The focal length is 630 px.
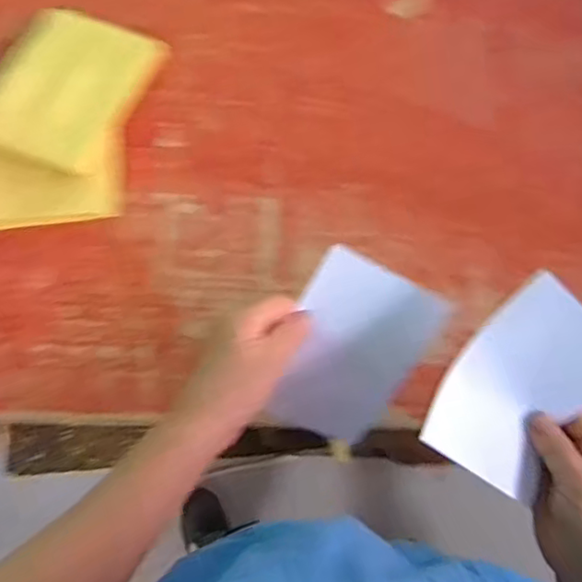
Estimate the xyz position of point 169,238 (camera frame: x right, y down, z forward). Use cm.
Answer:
(-11.1, -4.8, 59.2)

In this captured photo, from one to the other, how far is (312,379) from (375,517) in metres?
0.92

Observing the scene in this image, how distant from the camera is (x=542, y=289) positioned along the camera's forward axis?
43.1 cm

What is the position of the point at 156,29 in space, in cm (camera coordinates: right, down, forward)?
(-14.0, -27.3, 66.8)

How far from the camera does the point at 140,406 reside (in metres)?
0.54

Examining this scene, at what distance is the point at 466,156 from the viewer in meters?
0.60

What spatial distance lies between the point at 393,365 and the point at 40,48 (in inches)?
17.69

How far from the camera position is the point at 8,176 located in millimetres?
604

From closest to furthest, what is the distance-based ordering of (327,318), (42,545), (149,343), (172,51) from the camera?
(42,545)
(327,318)
(149,343)
(172,51)

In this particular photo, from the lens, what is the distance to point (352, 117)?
63.0 centimetres

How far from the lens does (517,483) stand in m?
0.46

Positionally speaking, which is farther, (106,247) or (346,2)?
(346,2)

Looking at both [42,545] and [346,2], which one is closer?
[42,545]

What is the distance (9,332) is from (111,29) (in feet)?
1.00

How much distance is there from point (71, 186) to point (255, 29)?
0.25 m

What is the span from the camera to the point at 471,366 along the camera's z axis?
448 mm

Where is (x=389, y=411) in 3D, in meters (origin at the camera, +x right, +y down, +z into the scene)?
(0.082, 0.100, 0.524)

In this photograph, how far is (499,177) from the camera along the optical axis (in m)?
0.59

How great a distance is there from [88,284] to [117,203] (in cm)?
8.1

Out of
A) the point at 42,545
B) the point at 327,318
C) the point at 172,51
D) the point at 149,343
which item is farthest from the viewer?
the point at 172,51

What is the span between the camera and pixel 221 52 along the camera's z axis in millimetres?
645

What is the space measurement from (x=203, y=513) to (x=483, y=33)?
1058 millimetres

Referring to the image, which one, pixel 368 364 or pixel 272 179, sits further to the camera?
pixel 272 179
